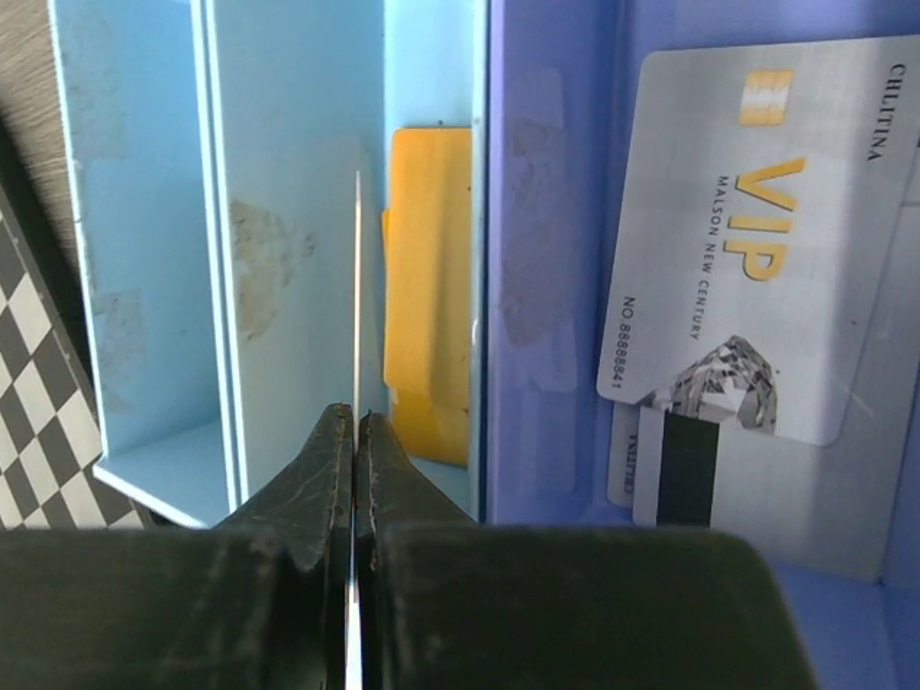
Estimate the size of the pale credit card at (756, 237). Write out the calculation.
Physical size: about 8.5 cm
Opposite edges: (720, 422), (795, 44)
Size in pixels = sqrt((795 - 720)^2 + (422 - 44)^2) = 385 px
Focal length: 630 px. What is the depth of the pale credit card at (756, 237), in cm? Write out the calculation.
Distance from the camera = focal length * physical size / size in pixels = 630 * 8.5 / 385 = 13.9 cm
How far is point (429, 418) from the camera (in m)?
0.209
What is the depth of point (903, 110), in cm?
12.2
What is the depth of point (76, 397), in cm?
33.3
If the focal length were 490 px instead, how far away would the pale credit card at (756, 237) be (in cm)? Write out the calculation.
Distance from the camera = focal length * physical size / size in pixels = 490 * 8.5 / 385 = 10.8 cm
